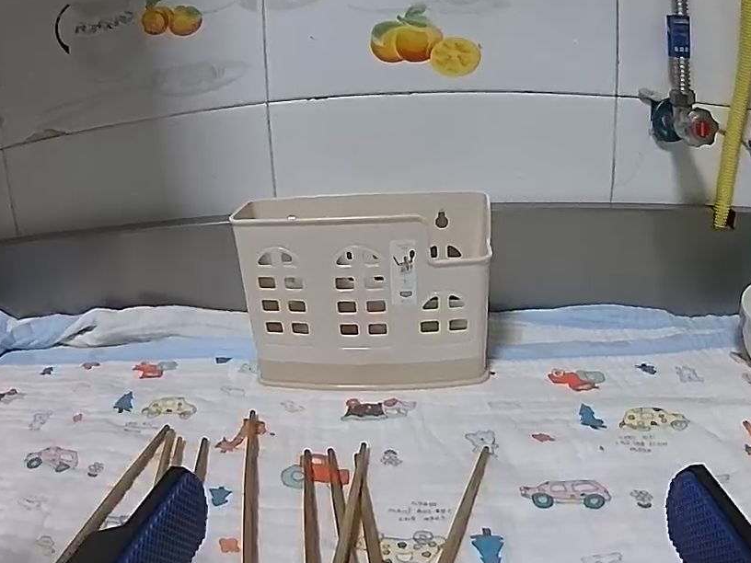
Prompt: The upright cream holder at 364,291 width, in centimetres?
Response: 18.9 centimetres

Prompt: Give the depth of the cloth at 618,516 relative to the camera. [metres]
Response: About 0.318 metres from the camera.

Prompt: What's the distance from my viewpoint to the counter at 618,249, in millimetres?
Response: 544 millimetres from the camera.

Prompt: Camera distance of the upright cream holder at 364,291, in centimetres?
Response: About 42.1 centimetres.

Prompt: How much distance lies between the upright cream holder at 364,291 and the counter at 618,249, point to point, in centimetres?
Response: Looks like 27.0 centimetres.

